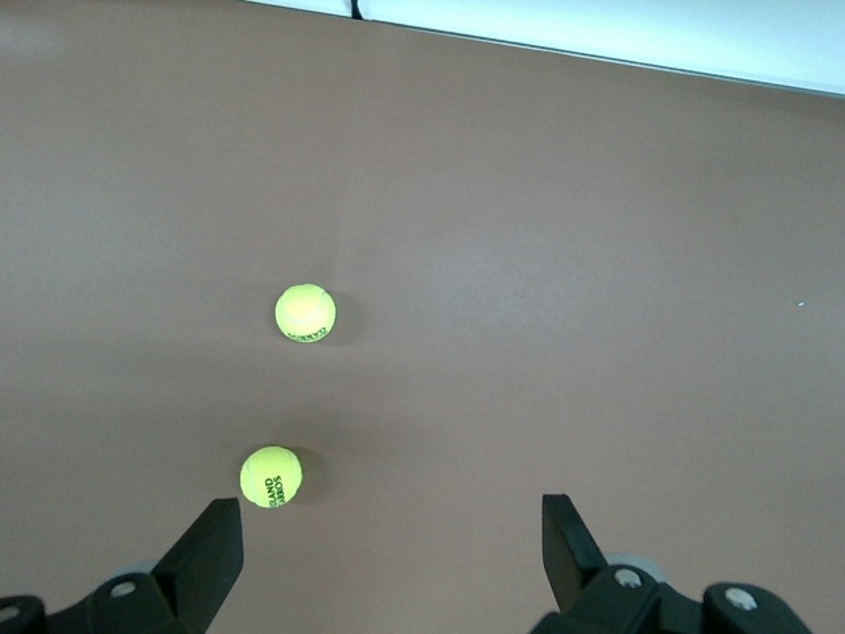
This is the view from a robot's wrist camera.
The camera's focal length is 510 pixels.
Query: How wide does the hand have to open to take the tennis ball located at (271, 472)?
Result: 6.6 cm.
